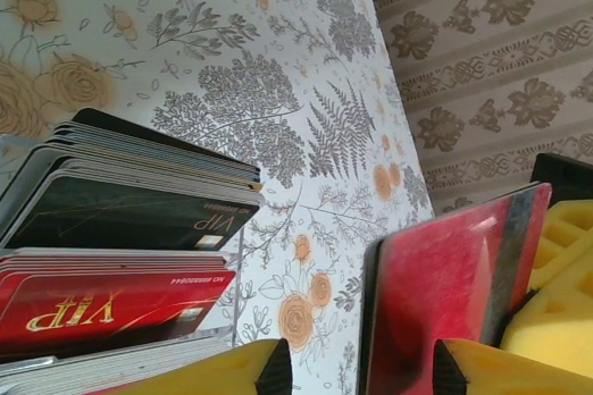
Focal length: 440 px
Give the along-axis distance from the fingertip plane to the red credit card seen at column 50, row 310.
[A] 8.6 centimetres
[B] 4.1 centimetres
B
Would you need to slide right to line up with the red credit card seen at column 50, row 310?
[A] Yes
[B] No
B
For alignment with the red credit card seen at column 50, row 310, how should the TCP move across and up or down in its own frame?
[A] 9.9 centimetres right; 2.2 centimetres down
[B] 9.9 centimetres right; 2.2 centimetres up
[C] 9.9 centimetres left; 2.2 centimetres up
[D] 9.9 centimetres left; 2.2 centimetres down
D
